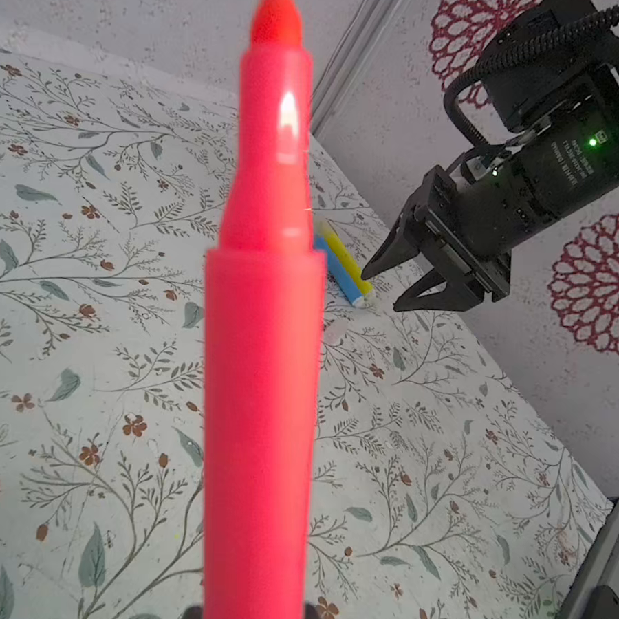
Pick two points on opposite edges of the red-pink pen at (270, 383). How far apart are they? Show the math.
Real size ≈ 1.5 cm
Opposite edges: (204, 383), (318, 384)
Apparent size = sqrt((318 - 204)^2 + (384 - 383)^2) = 114 px
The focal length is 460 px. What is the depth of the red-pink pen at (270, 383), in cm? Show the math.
Depth = focal length * real size / apparent size = 460 * 1.5 / 114 = 6.1 cm
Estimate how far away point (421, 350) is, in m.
0.56
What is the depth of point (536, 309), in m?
0.65
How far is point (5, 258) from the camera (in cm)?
33.4
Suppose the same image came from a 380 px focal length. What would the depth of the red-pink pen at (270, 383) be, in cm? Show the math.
Depth = focal length * real size / apparent size = 380 * 1.5 / 114 = 5.0 cm
